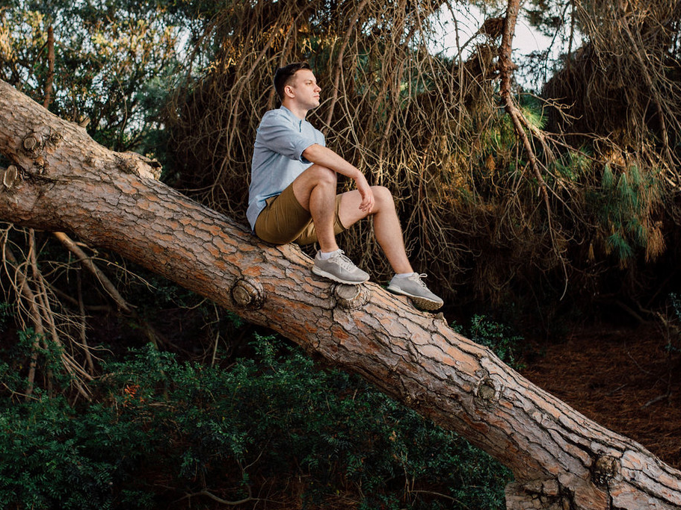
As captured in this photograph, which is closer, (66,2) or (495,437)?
(495,437)

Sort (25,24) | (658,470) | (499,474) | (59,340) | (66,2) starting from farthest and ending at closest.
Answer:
(66,2)
(25,24)
(59,340)
(499,474)
(658,470)

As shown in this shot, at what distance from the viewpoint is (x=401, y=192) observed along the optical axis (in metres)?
5.51

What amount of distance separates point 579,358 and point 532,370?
0.55 metres

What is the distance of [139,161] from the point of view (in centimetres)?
417

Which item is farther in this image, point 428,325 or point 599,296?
point 599,296

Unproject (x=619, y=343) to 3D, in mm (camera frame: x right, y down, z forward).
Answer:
(2677, 849, 7823)

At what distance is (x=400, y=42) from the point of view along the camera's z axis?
4573 mm

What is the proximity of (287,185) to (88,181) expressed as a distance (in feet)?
3.33

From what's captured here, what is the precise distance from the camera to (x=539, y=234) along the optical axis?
6183mm

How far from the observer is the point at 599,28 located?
16.9 ft

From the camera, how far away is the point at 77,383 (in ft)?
19.2

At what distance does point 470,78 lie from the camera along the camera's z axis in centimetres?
506

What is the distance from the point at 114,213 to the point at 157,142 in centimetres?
345

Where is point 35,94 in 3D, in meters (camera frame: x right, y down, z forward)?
(-2.73, -1.45, 7.45)

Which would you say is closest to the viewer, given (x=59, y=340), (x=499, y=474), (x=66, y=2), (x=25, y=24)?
(x=499, y=474)

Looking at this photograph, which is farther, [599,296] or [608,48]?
[599,296]

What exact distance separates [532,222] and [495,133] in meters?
0.77

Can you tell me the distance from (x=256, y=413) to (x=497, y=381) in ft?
5.38

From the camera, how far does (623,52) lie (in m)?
5.23

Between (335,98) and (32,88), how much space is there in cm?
392

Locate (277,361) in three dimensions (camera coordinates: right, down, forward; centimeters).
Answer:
(-46, 78, 612)

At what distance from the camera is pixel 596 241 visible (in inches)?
241
